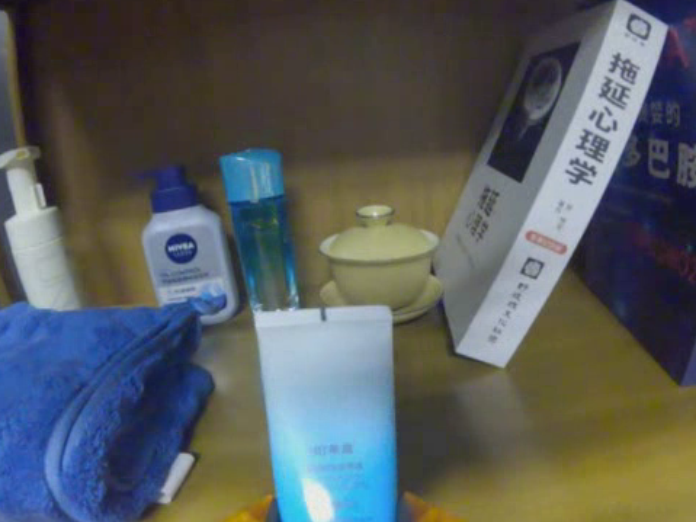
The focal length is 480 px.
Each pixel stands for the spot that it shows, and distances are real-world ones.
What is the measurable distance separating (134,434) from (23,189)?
23.8 cm

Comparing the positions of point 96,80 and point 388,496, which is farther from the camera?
point 96,80

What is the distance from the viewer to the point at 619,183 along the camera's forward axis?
27.7 centimetres

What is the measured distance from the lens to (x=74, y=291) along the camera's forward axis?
33.3 centimetres

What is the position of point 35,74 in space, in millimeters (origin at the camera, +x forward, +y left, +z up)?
(335, 279, 209)

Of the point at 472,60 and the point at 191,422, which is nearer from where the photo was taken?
the point at 191,422

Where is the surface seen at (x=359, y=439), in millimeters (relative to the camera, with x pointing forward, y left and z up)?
(116, -3, -53)

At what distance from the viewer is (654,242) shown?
0.240 m

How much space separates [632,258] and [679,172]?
0.272 feet

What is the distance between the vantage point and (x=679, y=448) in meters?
0.163

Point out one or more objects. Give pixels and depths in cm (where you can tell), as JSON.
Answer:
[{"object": "blue pump", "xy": [186, 253], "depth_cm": 33.0}, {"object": "slim clear blue bottle", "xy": [259, 231]}, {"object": "wooden countertop", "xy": [606, 464], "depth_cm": 16.4}, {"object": "white pump bottle", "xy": [37, 239], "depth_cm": 29.8}]

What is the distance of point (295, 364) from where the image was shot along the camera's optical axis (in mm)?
117

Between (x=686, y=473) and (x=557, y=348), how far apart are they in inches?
4.82

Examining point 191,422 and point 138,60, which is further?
point 138,60

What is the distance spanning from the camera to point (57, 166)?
1.210ft

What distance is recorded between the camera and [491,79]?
0.349m

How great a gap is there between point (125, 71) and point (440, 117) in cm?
26.3

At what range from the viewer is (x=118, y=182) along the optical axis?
377mm
